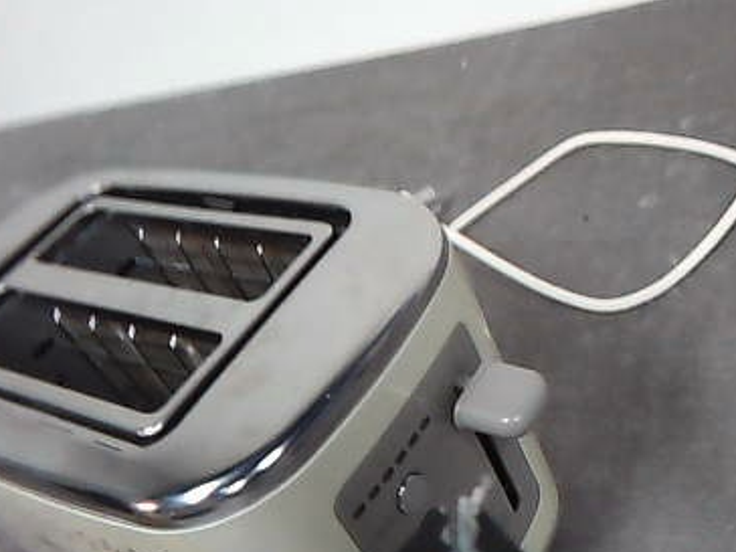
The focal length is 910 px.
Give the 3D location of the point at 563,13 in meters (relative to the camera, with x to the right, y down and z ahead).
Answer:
(0.171, -0.230, 0.806)

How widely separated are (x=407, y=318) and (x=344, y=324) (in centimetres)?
2.0

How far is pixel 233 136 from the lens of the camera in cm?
87.5

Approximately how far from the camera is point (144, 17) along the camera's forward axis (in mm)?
966

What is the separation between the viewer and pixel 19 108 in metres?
1.108

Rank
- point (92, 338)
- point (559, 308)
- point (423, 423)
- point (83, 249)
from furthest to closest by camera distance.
1. point (559, 308)
2. point (83, 249)
3. point (92, 338)
4. point (423, 423)

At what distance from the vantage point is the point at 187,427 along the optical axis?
28.2 cm

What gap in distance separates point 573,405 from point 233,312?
0.221 meters

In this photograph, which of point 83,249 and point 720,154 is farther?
point 720,154

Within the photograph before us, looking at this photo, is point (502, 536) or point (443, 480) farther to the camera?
point (443, 480)

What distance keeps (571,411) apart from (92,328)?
237mm

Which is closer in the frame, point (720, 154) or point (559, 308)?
point (559, 308)

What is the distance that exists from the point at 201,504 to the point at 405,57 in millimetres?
666

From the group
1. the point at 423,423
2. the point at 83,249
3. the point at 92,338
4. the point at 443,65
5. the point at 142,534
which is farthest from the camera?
the point at 443,65

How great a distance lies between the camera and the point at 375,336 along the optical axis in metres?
0.290

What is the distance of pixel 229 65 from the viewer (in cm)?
97.0

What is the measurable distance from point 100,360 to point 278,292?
0.124 m

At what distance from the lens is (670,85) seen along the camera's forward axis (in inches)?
26.03

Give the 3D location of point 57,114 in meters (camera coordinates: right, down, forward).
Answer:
(-0.343, -0.178, 1.092)

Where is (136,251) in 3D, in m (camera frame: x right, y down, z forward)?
(-0.103, -0.010, 0.430)

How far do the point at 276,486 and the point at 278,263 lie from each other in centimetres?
12.0

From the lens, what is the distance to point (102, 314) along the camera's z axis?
1.196ft

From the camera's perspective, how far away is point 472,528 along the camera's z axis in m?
0.115
